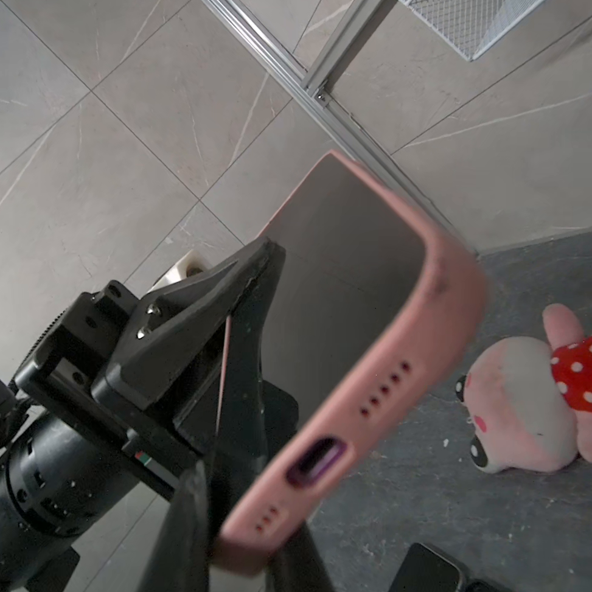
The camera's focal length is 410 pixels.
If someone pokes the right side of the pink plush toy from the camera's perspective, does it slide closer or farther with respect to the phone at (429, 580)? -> closer
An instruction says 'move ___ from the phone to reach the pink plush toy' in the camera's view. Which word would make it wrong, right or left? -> left
